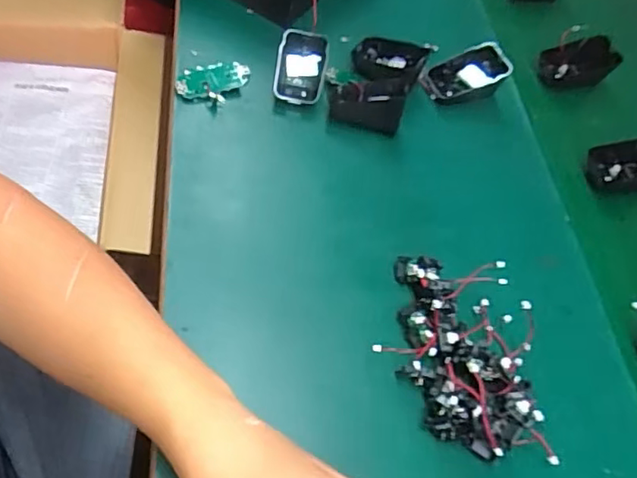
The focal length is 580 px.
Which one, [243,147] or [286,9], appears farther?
[286,9]

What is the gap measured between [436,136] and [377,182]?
88 mm

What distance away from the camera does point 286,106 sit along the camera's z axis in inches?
21.71

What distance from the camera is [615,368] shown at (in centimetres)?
49.2

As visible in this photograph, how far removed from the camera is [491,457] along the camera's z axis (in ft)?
1.38

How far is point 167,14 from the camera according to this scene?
0.97m

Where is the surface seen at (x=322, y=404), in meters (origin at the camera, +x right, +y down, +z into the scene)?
(0.000, 0.120, 0.434)

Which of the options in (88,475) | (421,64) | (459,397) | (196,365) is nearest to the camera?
(196,365)

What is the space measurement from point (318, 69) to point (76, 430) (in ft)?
1.30

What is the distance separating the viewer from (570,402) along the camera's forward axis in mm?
463

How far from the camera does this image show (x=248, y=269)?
1.538 feet

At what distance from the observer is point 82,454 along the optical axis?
477mm

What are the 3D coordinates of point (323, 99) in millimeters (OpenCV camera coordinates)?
(2, -133, 548)

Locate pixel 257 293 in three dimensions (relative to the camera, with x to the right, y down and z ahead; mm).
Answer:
(-51, 43, 465)

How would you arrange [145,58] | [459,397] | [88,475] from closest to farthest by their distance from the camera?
[459,397], [88,475], [145,58]

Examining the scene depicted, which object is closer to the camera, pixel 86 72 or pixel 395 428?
pixel 395 428

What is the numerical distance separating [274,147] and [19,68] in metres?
0.46

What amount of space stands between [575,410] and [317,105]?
0.32m

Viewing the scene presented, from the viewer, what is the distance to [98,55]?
0.75 meters

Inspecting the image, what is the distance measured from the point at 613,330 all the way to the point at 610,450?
0.10 m

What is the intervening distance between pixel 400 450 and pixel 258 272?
0.16 metres

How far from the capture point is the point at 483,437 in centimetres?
41.9

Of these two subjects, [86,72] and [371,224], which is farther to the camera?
[86,72]
